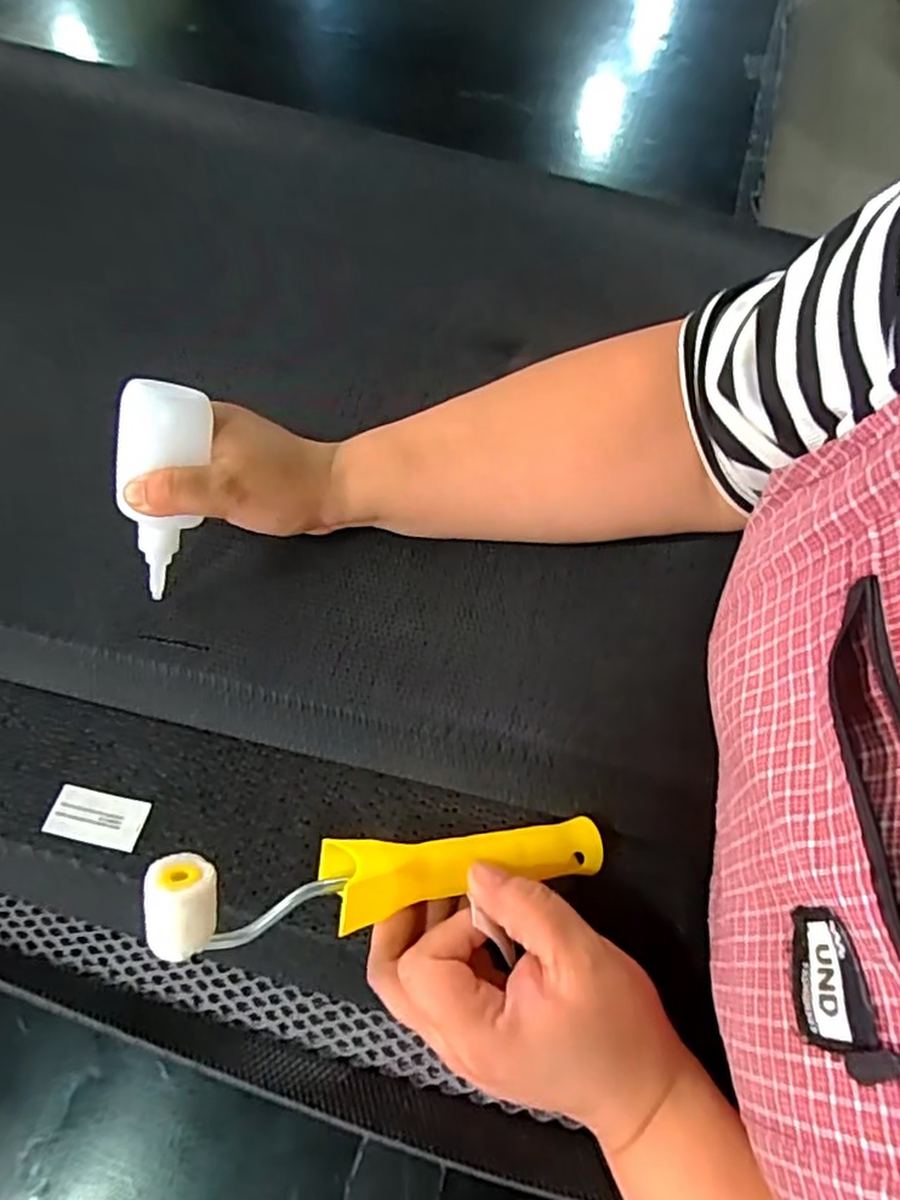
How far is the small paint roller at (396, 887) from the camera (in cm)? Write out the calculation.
Opposite edges: (143, 914), (603, 841)
Real span ≈ 20.1 cm
Span in pixels = √((603 − 143)² + (914 − 841)²) = 466 px
Focal length ≈ 700 px
Depth = focal length × real span ÷ span in pixels = 700 × 20.1 ÷ 466 = 30.2 cm
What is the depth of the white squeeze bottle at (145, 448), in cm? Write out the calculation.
Opposite edges: (170, 383), (153, 600)
Real span ≈ 12.0 cm
Span in pixels = √((170 − 153)² + (600 − 383)²) = 218 px
Depth = focal length × real span ÷ span in pixels = 700 × 12.0 ÷ 218 = 38.5 cm
